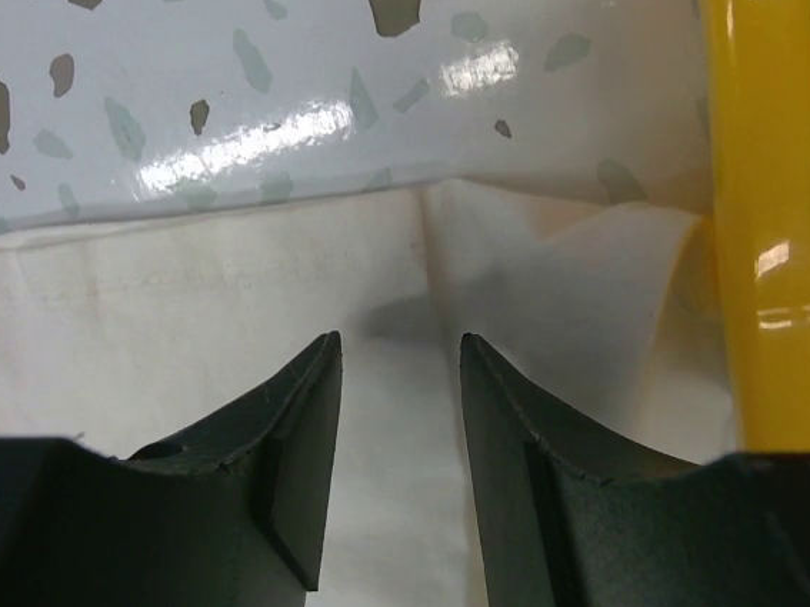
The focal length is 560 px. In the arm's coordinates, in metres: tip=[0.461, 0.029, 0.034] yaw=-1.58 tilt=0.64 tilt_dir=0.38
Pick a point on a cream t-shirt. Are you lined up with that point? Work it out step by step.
Cream t-shirt: pixel (152, 314)
Going straight down, the gripper lands at: (415, 325)
Gap right in the image ≈ -0.095 m
Gap up in the image ≈ -0.007 m
Image right, in the arm's axes = (cos(yaw), sin(yaw)) = (cos(-1.58), sin(-1.58)) = (-0.009, -1.000)
Image up, in the arm's axes = (-sin(yaw), cos(yaw)) = (1.000, -0.009)
Move = gap right × image right + gap up × image up = -0.095 × (-0.009, -1.000) + (-0.007) × (1.000, -0.009) = (-0.006, 0.095) m
Target = tip + move = (0.461, 0.029) + (-0.006, 0.095) = (0.455, 0.124) m
Length of the move = √((-0.006)² + 0.095²) = 0.095 m
Lined up (within 0.02 m)? 0.095 ≥ 0.02, so no
